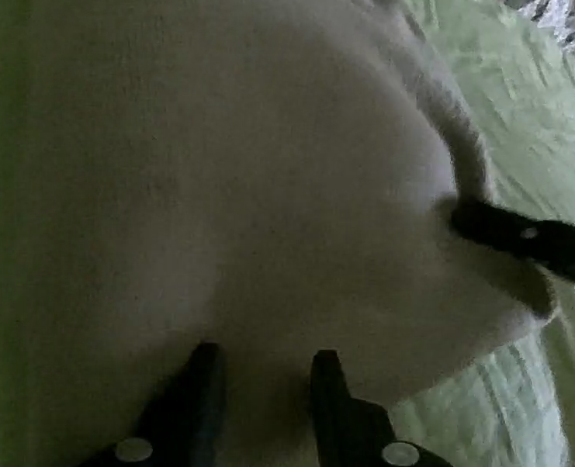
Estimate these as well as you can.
**Question:** Which is the more distant of the point at column 343, row 409 and the point at column 284, row 232? Reply in plain English.
**Answer:** The point at column 284, row 232 is the farther one.

**Question:** Tell me the distance between the point at column 183, row 6 and the point at column 276, row 317. Reply in plain English.
**Answer:** My estimate is 10.4 cm.

**Question:** how far away is the point at column 284, row 232 from the point at column 56, row 376
Reply in plain English.
**Answer:** Somewhere around 7.7 cm.

**Question:** Q: distance between the point at column 1, row 364 and the point at column 343, row 409? Reply in plain English.
**Answer:** About 8.9 cm, straight-line.

**Question:** Which one is farther, camera-wise: the point at column 1, row 364 or the point at column 276, row 317? Reply in plain English.
**Answer:** I think the point at column 276, row 317.

**Question:** depth check: the point at column 56, row 376 beyond the point at column 183, row 6? Write 1 for yes and 0 for no.
**Answer:** 0

**Question:** Tell me the distance from the viewpoint to the point at column 430, row 2. Reply in plain English.
**Answer:** About 48.3 cm from the camera.

